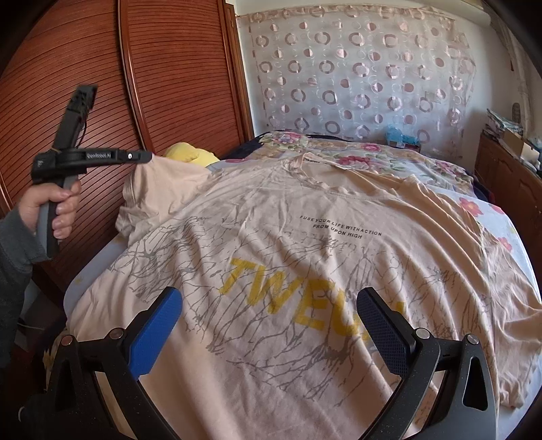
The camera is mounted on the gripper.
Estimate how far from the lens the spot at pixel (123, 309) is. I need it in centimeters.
About 17.6 centimeters from the camera.
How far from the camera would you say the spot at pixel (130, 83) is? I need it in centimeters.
Estimated at 55.4 centimeters.
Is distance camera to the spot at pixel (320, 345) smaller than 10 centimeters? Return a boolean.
False
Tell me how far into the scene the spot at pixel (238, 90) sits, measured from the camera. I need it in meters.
I'd estimate 1.128 meters.
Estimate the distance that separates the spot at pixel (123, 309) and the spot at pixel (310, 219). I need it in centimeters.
Somewhere around 24.8 centimeters.
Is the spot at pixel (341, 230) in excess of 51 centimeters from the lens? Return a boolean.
False
